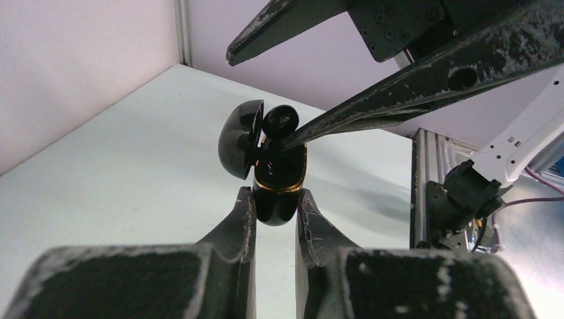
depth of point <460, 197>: 18.8 inches
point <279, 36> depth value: 5.5 inches
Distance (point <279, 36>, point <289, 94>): 29.0 inches
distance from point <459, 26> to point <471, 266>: 4.6 inches
